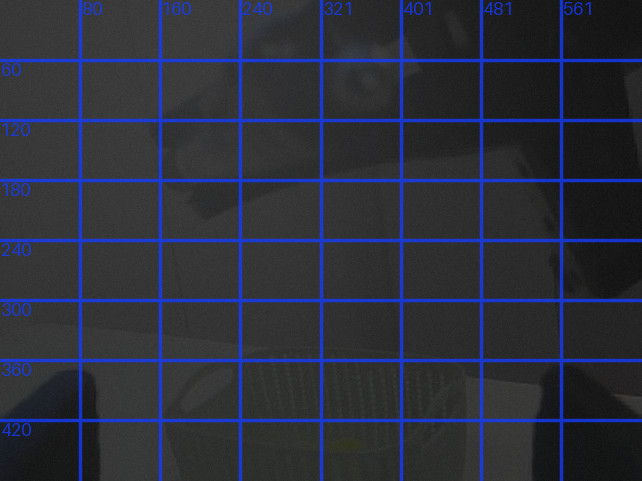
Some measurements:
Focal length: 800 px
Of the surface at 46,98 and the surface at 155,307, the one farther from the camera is the surface at 155,307.
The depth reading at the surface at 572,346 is 183 cm.
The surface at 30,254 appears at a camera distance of 117 cm.
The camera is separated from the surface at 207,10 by 145 cm.
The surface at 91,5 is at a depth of 125 cm.
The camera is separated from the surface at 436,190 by 187 cm.
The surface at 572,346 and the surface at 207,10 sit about 108 cm from each other.
